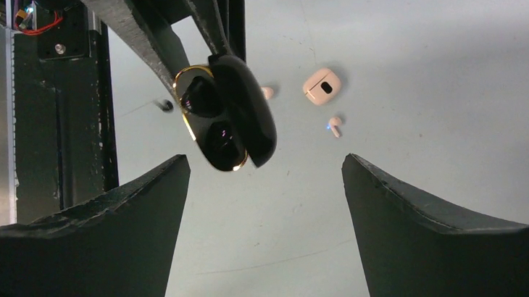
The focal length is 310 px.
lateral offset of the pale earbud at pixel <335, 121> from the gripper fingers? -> 0.103m to the right
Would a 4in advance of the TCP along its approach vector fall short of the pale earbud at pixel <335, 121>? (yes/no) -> yes
